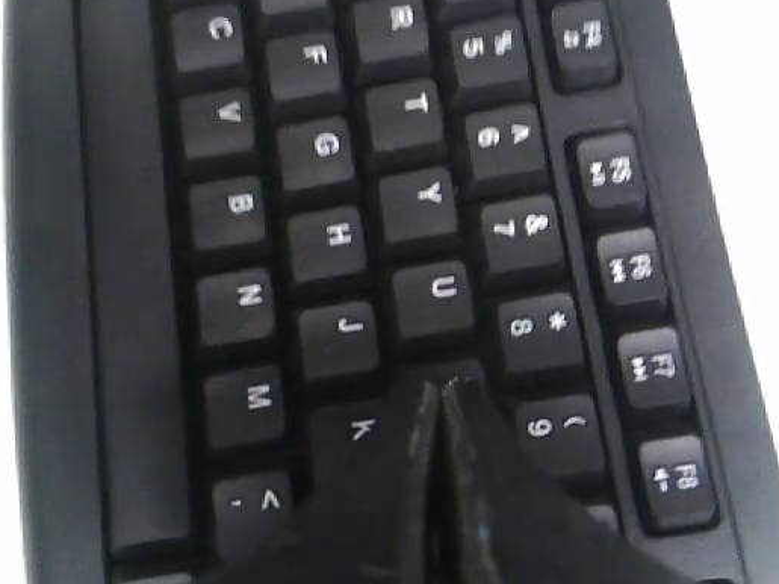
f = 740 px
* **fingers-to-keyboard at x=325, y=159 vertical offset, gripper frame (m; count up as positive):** +0.041
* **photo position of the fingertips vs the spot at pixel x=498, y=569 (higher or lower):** higher
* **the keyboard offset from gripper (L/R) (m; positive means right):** -0.021
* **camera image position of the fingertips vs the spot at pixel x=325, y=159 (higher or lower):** lower
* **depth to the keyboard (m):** 0.149
